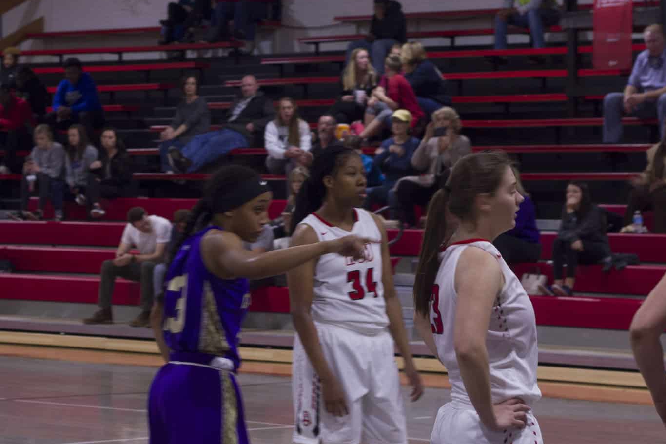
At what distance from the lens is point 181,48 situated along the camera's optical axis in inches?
974

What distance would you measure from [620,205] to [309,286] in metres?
11.3

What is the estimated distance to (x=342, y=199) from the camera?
238 inches

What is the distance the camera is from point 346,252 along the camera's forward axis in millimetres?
4929

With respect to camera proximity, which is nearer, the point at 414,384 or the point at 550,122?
the point at 414,384

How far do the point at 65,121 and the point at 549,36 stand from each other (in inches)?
249

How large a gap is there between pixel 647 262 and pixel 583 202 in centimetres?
101

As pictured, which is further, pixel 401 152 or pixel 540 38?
pixel 540 38

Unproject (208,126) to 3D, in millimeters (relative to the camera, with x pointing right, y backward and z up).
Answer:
(-1495, -19871, 1146)

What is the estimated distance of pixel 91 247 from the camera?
1916 centimetres

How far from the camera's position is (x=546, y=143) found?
18765 millimetres

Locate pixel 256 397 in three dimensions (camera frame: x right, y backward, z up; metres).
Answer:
(-0.59, -12.68, -1.35)

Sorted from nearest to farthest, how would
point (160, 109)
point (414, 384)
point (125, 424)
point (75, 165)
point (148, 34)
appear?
point (414, 384)
point (125, 424)
point (75, 165)
point (160, 109)
point (148, 34)

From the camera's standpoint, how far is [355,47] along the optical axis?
21.3 meters

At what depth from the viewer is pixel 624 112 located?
56.8 ft

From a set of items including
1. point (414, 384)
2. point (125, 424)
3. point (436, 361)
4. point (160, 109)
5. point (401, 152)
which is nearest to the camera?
point (414, 384)

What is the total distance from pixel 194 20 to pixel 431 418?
14681mm

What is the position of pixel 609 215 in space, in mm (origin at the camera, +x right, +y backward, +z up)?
(2716, -16233, 67)

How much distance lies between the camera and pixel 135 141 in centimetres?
2261

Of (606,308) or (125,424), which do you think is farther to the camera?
(606,308)

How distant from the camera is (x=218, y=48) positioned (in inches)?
986

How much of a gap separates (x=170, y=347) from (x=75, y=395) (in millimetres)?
7760

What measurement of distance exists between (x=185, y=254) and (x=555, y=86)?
15545 mm
